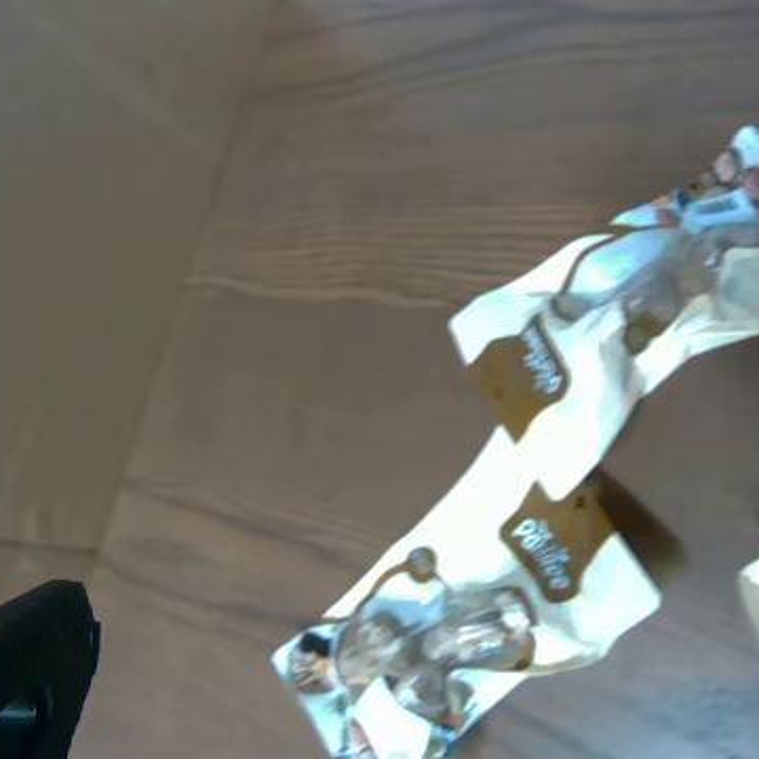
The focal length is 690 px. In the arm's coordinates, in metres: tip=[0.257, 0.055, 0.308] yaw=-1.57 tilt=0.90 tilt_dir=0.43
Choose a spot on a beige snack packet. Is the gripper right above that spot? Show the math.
Beige snack packet: pixel (673, 285)
Going straight down, the gripper lands at: (690, 622)
Gap right in the picture ≈ 0.015 m (measured parallel to the ground, though from here the point appears left of the landing spot)
Gap up in the picture ≈ 0.183 m
Picture right, in the arm's axes = (cos(yaw), sin(yaw)) = (cos(-1.57), sin(-1.57)) = (0.001, -1.000)
Picture up, in the arm's axes = (-sin(yaw), cos(yaw)) = (1.000, 0.001)
Move = gap right · picture right + gap up · picture up = 0.015 · (0.001, -1.000) + 0.183 · (1.000, 0.001) = (0.183, -0.015) m
Goal = tip + move = (0.257, 0.055) + (0.183, -0.015) = (0.440, 0.040) m
Length of the move = √(0.183² + (-0.015)²) = 0.184 m
Lined up (within 0.02 m)? 0.184 ≥ 0.02, so no
